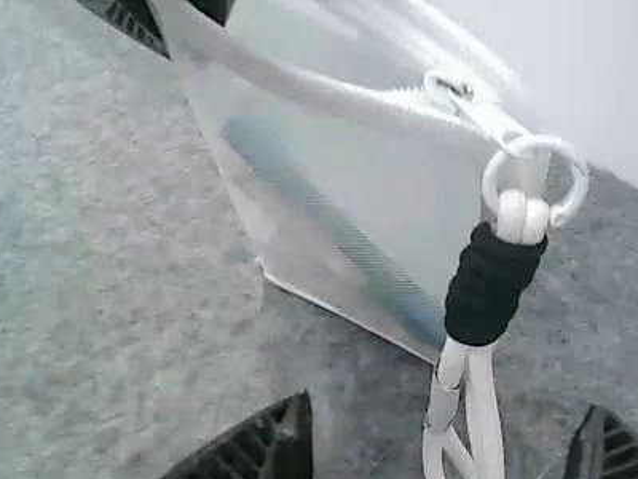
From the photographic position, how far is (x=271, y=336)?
322 millimetres

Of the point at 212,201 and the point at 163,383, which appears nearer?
the point at 163,383

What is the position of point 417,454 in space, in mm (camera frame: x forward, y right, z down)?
(280, 39, 85)

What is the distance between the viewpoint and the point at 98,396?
0.299 m

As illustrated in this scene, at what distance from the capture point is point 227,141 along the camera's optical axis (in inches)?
10.06

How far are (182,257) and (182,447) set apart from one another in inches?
4.07

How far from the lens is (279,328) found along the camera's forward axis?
32.5cm

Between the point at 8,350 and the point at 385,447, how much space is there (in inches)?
6.49

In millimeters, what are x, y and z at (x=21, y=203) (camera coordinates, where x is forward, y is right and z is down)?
(381, -151, -18)

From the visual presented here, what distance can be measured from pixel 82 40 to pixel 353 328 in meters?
0.295

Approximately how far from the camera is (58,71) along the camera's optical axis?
46.9 centimetres

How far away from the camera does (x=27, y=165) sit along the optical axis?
403mm

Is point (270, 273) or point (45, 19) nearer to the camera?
point (270, 273)

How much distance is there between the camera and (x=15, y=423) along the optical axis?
29.0 centimetres

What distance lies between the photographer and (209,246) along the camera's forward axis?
361mm

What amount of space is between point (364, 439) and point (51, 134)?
25.8cm

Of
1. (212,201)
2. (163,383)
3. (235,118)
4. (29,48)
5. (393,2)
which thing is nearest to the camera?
(393,2)

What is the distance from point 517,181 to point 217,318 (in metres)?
0.198

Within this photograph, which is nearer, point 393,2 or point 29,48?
point 393,2

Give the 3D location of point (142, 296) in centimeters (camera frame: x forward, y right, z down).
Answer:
(33.8, -8.1, 2.6)

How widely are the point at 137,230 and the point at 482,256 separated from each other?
0.792 feet

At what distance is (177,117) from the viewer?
1.436 ft

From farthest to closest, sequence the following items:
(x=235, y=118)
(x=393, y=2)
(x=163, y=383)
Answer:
(x=163, y=383), (x=235, y=118), (x=393, y=2)
